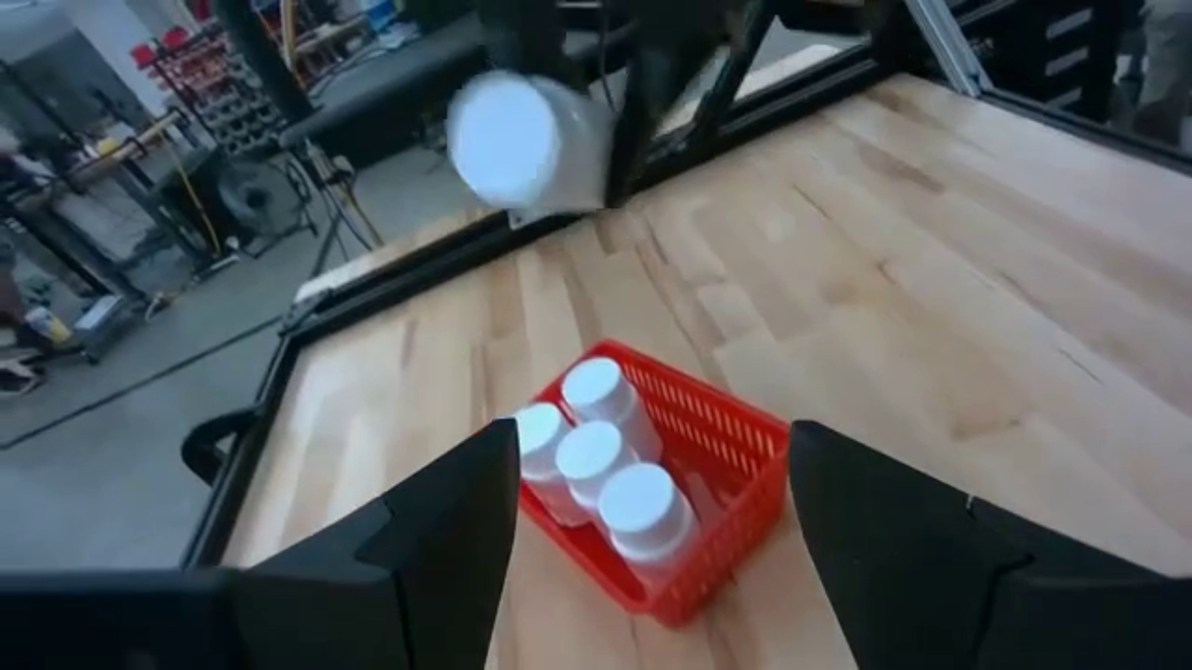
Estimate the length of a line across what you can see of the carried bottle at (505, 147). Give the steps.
Physical size ≈ 5.0 cm
Opposite edges: (447, 143), (610, 155)
Size in the image = √((610 - 447)² + (155 - 143)²) = 163 px
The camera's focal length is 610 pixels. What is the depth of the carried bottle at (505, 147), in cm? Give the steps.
Distance from the camera = focal length · physical size / size in the image = 610 · 5.0 / 163 = 18.7 cm
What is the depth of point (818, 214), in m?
0.498
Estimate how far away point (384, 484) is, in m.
0.454
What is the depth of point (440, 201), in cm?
305.0
